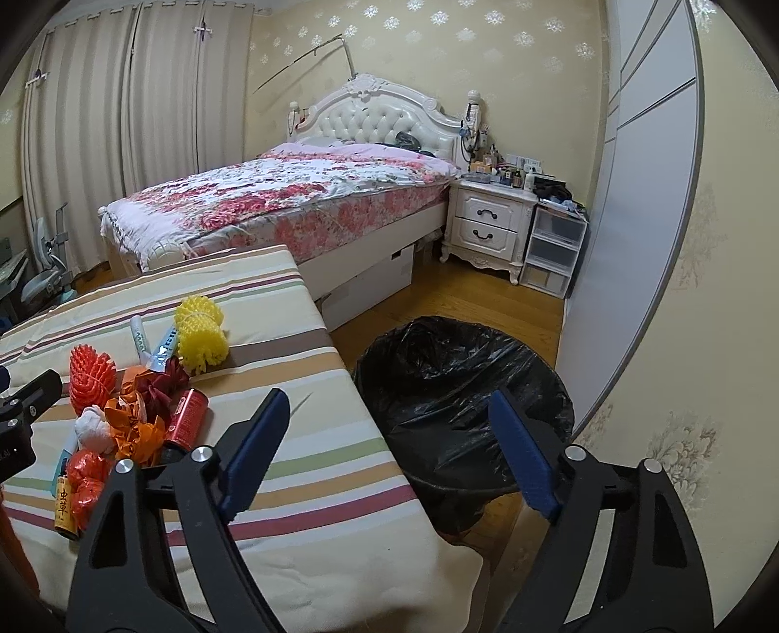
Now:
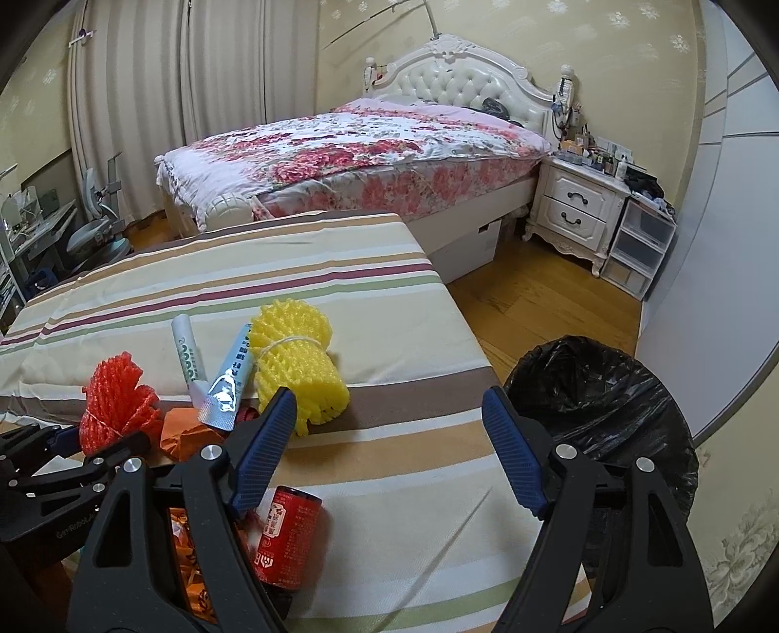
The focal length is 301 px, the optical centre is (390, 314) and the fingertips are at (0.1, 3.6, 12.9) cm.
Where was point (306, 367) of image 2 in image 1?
[203, 327]
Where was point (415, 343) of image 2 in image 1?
[277, 319]
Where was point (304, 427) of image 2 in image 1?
[203, 365]
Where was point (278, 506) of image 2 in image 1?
[182, 398]
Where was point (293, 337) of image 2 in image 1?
[197, 312]
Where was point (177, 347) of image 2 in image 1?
[133, 335]
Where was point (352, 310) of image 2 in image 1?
[241, 306]
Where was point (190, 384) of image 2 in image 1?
[141, 354]
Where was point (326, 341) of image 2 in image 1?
[219, 319]
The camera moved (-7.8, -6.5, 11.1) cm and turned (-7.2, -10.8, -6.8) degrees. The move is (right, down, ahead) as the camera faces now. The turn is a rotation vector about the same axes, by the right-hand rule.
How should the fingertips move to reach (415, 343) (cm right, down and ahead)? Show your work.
Same point in image 1: (277, 319)
Lens distortion: too large to triangulate
Depth ~ 21.4 cm
Right of the camera = (x - centre x) * depth / focal length = (415 - 390) * 21.4 / 301 = 1.8 cm
Down from the camera = (y - centre y) * depth / focal length = (343 - 314) * 21.4 / 301 = 2.1 cm
Offset = (right, down, depth) - fingertips = (1.8, 2.1, 21.4) - (0.1, 3.6, 12.9) = (1.7, -1.5, 8.5) cm
Between the fingers? no
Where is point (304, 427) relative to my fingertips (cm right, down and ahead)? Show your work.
Same point in image 1: (203, 365)
Lens distortion: large, but it mostly cancels out here
Corrected for the turn = (203, 365) rotated by (7.2, 10.8, 6.8) degrees = (273, 307)
Disparity in y = 307 - 427 = -120 px
Pixels from centre = 307 - 314 = -7 px
Depth = (focal length * move down - pixels from centre * move ahead) / disparity = (301 * (-6.5) - (-7) * 11.1) / (-120) = (-1956.5 - (-77.7)) / (-120) = -1878.8 / (-120) = 15.7 cm
Right of the camera ~ -4.8 cm
Down from the camera ~ 6.4 cm
Offset = (right, down, depth) - fingertips = (-4.8, 6.4, 15.7) - (0.1, 3.6, 12.9) = (-4.9, 2.8, 2.8) cm
Between the fingers? no
